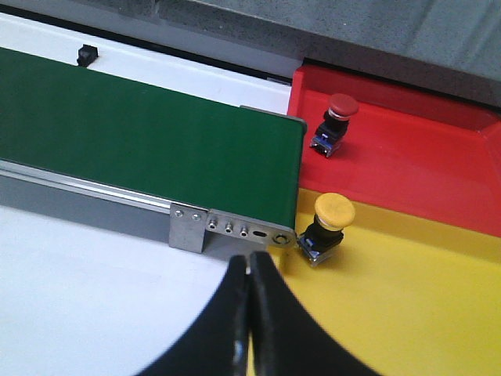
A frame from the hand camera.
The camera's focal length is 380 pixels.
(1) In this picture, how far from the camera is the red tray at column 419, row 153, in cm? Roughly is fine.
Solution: 54 centimetres
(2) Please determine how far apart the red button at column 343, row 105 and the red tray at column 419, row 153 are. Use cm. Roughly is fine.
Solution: 16 centimetres
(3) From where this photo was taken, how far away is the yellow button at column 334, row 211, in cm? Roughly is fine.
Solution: 35 centimetres
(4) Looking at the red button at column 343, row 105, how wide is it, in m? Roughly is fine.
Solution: 0.04 metres
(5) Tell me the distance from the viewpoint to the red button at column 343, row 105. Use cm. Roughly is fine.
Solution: 46 centimetres
